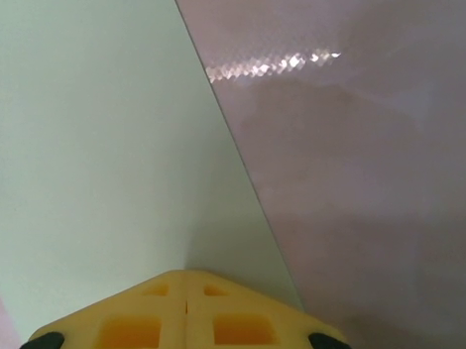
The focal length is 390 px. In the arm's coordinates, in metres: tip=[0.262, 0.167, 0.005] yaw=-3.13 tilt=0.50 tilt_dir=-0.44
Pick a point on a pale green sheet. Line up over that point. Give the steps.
Pale green sheet: pixel (44, 52)
Where the gripper would land: (189, 290)
Offset right in the picture ≈ -0.039 m
Offset up in the picture ≈ 0.056 m
Picture right, in the arm's axes = (cos(yaw), sin(yaw)) = (cos(-3.13), sin(-3.13)) = (-1.000, -0.012)
Picture up, in the arm's axes = (-sin(yaw), cos(yaw)) = (0.012, -1.000)
Move = offset right * picture right + offset up * picture up = -0.039 * (-1.000, -0.012) + 0.056 * (0.012, -1.000) = (0.040, -0.056) m
Goal = tip + move = (0.262, 0.167) + (0.040, -0.056) = (0.302, 0.111) m
Length of the move = sqrt(0.040^2 + (-0.056)^2) = 0.069 m
Lined up before the move (within 0.02 m)? 0.069 >= 0.02, so no
